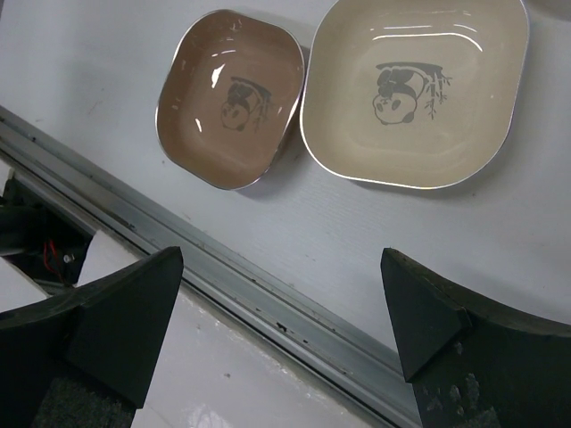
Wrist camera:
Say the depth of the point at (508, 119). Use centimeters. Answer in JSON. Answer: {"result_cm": 21.6}
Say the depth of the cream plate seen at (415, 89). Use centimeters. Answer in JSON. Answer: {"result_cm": 26.7}
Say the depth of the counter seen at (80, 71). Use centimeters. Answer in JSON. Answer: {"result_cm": 44.6}
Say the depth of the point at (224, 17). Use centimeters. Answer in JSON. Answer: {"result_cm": 31.2}
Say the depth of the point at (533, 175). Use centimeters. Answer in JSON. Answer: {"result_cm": 23.5}
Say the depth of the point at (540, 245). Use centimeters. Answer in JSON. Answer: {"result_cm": 23.3}
